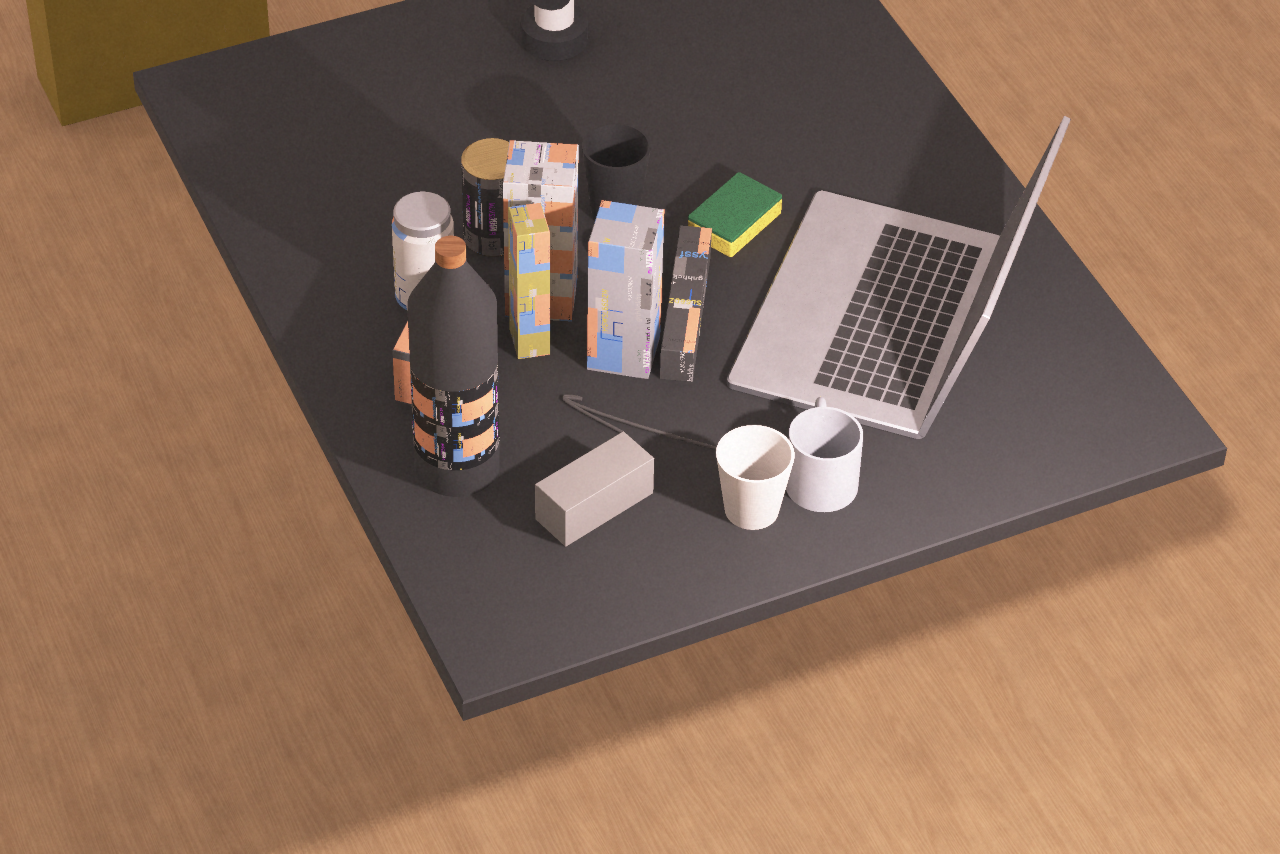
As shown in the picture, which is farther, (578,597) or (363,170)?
(363,170)

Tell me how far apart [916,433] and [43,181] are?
1.873 metres

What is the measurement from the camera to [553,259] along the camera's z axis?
11.313 feet

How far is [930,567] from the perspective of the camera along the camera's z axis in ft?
14.194

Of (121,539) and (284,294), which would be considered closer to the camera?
(284,294)

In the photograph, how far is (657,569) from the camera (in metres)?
3.274

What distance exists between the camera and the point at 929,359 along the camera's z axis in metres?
3.467

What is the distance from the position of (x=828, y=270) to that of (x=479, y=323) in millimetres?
534

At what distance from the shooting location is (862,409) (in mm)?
3416

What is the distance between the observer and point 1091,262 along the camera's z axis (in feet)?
15.539

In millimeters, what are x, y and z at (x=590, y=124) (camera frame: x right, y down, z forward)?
(-57, -347, 3735)

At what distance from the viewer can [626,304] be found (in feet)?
11.096

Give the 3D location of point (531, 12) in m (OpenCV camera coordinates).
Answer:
(-0.127, -0.485, 3.817)

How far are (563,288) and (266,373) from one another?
3.807 ft

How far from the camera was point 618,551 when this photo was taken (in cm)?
328.9

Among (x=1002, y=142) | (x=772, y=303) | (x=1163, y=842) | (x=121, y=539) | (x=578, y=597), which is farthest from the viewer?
(x=1002, y=142)

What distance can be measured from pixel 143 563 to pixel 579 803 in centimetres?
69.7
